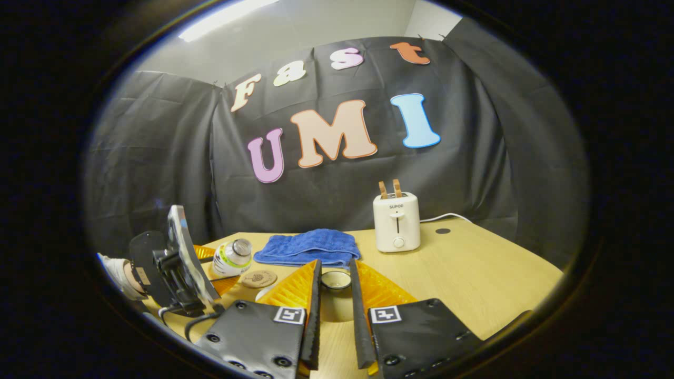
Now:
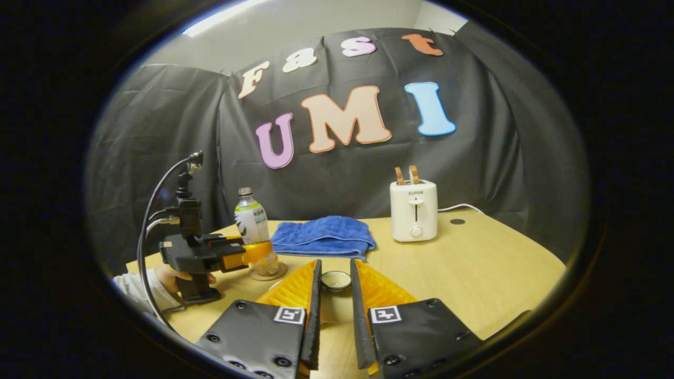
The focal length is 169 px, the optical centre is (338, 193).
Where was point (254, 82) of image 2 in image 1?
[246, 95]
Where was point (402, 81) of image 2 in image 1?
[388, 94]
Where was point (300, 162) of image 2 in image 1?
[290, 177]
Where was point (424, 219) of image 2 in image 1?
[406, 230]
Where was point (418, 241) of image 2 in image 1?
[401, 252]
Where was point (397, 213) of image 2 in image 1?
[380, 225]
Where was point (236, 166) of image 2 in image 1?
[229, 180]
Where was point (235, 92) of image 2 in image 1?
[227, 105]
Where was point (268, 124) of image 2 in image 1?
[260, 139]
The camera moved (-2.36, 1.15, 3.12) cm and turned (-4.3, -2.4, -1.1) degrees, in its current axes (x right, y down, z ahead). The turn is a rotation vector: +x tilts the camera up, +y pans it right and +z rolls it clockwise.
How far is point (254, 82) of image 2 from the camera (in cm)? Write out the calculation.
In image 1: (246, 95)
Lens distortion: too large to triangulate
Depth by eye ~ 93.3 cm
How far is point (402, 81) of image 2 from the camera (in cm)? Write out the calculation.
In image 1: (388, 94)
Lens distortion: too large to triangulate
Depth by eye ~ 65.2 cm
